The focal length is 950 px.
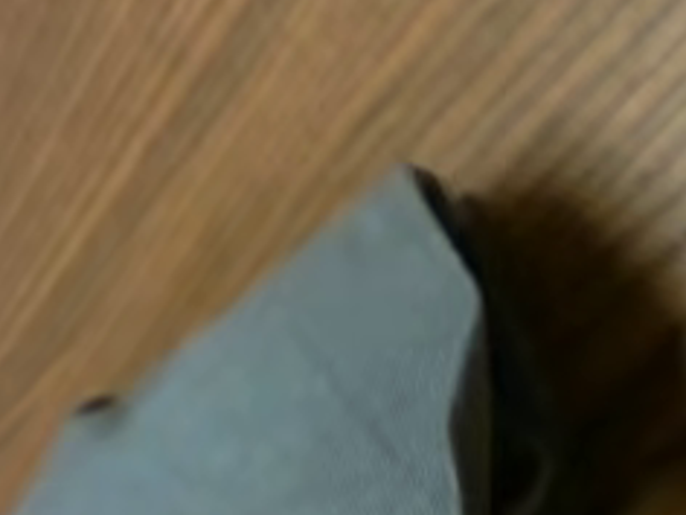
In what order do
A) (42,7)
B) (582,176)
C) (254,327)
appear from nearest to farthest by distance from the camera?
1. (582,176)
2. (254,327)
3. (42,7)

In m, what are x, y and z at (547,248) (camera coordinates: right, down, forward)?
(0.028, -0.001, 0.124)

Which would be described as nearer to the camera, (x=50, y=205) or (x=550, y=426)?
(x=550, y=426)

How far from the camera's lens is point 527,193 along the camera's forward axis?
0.13m

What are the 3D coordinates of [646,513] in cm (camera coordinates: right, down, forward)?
(3.9, 3.3, 11.4)

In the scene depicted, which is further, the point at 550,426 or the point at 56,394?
the point at 56,394

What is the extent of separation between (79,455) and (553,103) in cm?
13.5

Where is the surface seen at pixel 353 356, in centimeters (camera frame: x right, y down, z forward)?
(0.2, 1.5, 14.3)

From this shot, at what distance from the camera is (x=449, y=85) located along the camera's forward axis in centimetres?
13.5

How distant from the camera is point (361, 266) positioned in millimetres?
142

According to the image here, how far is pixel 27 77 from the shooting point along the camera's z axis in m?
0.23

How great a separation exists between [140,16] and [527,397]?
114mm

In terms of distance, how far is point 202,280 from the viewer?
0.599ft

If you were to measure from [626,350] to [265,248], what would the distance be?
0.07 meters

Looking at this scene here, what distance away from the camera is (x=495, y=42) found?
129 millimetres

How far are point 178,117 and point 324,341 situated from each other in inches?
2.36

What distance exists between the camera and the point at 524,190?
12.6 centimetres

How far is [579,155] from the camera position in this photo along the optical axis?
0.391 ft

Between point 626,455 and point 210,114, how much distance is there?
0.326 feet

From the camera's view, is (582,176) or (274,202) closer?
(582,176)

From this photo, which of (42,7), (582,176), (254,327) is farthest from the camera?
(42,7)

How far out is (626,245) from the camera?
11.5 centimetres

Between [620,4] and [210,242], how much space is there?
0.09m
